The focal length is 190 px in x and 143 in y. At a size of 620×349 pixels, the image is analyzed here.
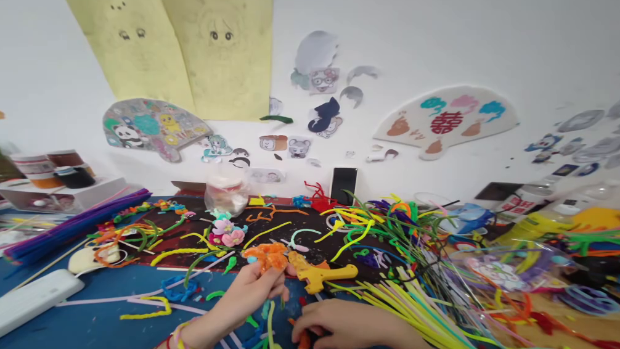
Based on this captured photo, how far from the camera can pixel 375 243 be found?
480 millimetres

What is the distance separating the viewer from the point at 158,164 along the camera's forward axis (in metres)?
0.588

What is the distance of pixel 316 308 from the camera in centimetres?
23.7

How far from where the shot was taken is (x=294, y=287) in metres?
0.321

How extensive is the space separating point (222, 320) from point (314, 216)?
401 mm

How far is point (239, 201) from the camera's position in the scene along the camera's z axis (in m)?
0.468

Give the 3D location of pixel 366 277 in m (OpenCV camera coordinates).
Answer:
(0.110, 0.268, 0.367)

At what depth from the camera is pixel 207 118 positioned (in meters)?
0.528

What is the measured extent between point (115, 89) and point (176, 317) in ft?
2.286

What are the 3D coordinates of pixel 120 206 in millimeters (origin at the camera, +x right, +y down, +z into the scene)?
(-501, 109, 434)

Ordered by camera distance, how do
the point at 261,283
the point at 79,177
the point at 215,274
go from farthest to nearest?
1. the point at 79,177
2. the point at 215,274
3. the point at 261,283

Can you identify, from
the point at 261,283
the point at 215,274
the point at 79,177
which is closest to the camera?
the point at 261,283

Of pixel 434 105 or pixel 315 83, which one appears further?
pixel 434 105

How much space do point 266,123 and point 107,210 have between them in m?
0.507

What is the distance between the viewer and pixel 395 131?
0.594 metres

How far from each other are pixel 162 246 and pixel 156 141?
1.360 feet

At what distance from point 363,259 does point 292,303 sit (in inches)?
7.56

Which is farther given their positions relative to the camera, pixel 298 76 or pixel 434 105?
pixel 434 105

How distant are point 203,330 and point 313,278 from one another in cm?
20.2

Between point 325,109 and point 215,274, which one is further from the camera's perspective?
point 325,109

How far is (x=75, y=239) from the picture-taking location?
348 mm

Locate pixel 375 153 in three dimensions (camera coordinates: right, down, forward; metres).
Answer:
(0.184, -0.074, 0.625)

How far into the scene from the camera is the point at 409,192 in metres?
0.681
